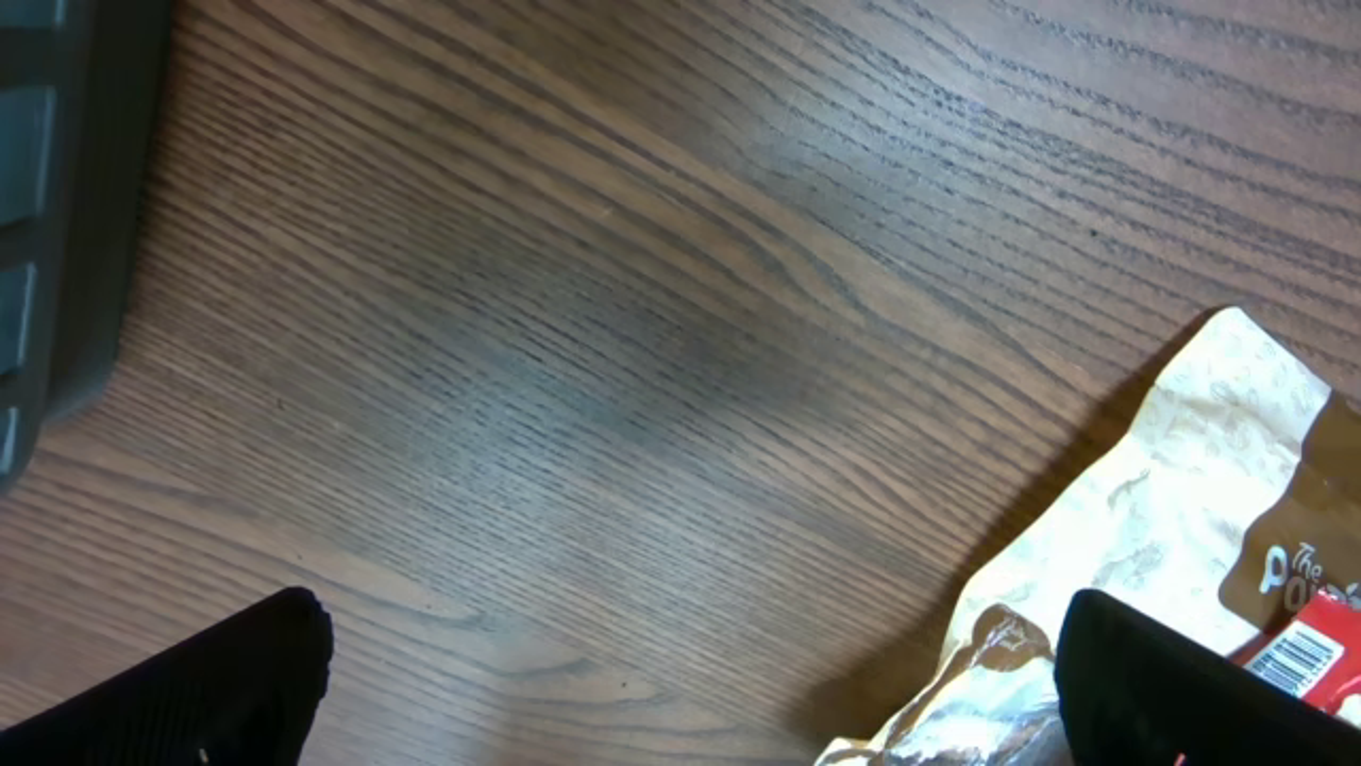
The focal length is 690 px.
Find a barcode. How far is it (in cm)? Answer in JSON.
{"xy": [1302, 656], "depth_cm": 18.0}
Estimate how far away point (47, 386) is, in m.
0.174
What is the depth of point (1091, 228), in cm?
17.4
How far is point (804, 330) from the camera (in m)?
0.188
